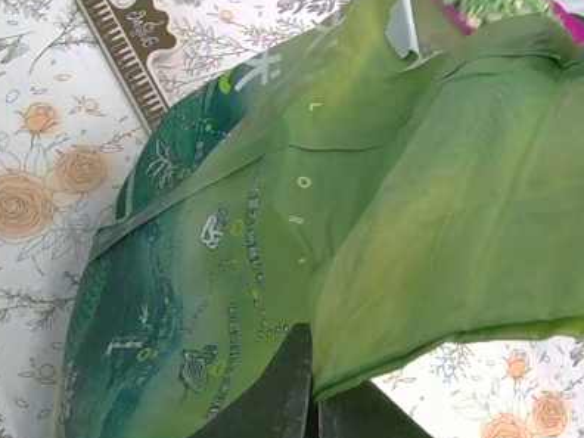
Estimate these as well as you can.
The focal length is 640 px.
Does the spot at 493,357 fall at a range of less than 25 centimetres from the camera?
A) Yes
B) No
B

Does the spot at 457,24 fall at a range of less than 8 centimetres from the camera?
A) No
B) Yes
A

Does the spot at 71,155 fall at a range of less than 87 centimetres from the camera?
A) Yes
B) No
A

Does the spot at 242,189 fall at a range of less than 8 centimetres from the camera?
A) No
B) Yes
A

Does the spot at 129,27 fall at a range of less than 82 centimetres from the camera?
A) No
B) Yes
B

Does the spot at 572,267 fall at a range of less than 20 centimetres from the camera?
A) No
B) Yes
B

